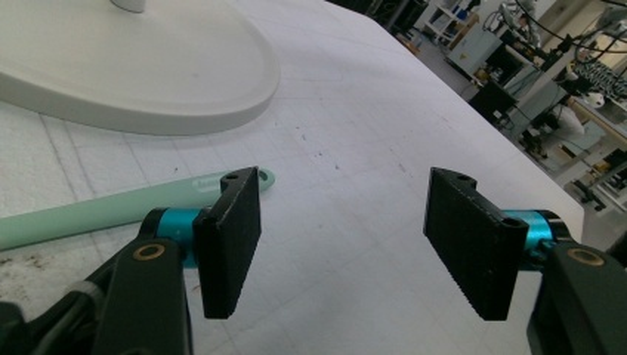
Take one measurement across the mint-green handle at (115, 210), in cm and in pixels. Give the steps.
True size ~ 1.1 cm
Edge pixels: (112, 196), (118, 225)
Size in pixels = sqrt((118 - 112)**2 + (225 - 196)**2) = 30 px
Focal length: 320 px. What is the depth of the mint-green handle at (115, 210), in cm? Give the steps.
Distance from the camera = focal length * true size / size in pixels = 320 * 1.1 / 30 = 11.7 cm
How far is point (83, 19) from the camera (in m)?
0.168
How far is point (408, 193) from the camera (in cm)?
24.1
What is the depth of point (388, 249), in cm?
18.5
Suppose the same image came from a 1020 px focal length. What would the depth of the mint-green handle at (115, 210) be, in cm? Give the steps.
Distance from the camera = focal length * true size / size in pixels = 1020 * 1.1 / 30 = 37.4 cm
